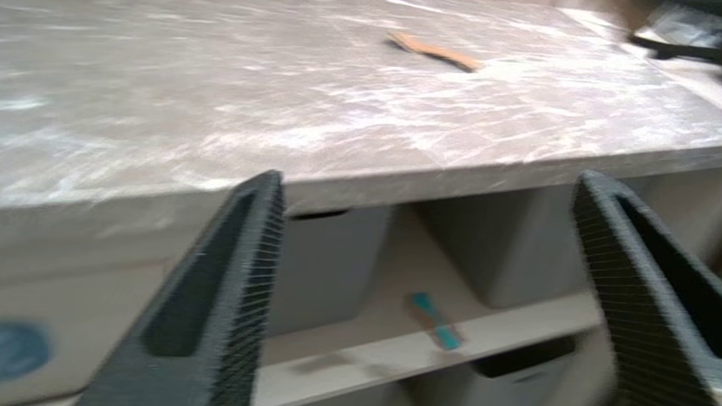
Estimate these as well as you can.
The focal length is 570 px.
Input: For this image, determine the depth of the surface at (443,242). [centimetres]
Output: 108.1 cm
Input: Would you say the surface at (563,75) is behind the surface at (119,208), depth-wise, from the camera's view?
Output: Yes
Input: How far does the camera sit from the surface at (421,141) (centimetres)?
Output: 59.1 cm
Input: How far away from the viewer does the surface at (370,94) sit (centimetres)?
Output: 66.2 cm
